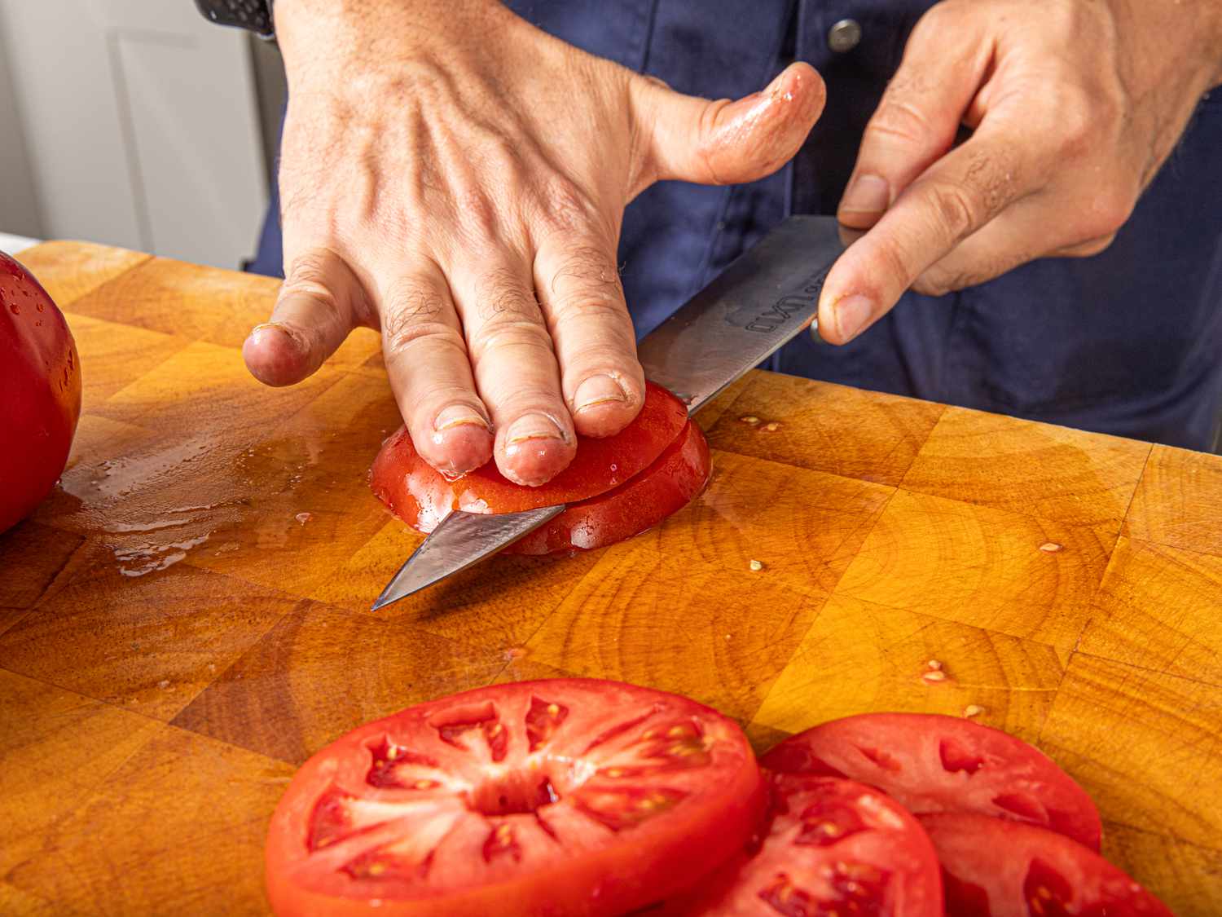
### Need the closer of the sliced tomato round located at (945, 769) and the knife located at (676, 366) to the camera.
the sliced tomato round

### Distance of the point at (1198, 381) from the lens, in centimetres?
60.2 cm

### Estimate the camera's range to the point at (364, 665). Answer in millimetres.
393 mm

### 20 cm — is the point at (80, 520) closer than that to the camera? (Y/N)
N

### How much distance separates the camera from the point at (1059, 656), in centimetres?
39.2 cm

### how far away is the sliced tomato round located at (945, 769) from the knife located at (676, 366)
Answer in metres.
0.150 m

